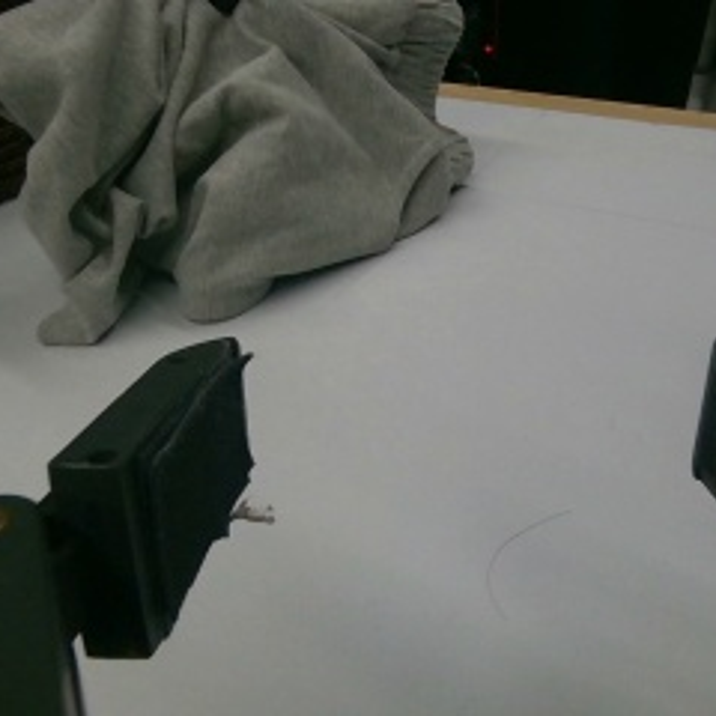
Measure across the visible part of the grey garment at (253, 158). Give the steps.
Real size: about 21.8 cm
Endpoints: (29, 173), (466, 144)
Size in the image = sqrt((466 - 29)^2 + (173 - 144)^2) = 438 px
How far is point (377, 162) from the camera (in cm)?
32.6
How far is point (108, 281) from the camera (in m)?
0.275
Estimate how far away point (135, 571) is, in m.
0.066
